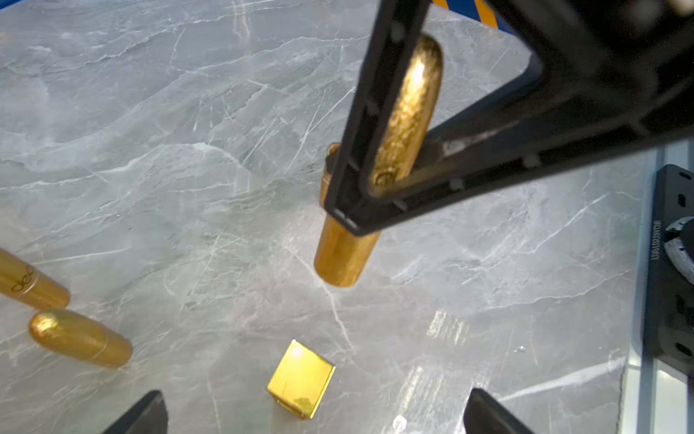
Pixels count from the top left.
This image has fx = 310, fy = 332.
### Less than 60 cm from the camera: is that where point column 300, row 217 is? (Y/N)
Y

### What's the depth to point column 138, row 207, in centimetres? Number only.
24.1

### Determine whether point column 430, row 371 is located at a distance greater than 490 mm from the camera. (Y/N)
N

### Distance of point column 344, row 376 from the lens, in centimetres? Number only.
20.3

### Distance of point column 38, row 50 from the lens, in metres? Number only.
0.316

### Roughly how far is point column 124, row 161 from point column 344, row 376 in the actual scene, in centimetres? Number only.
24.8

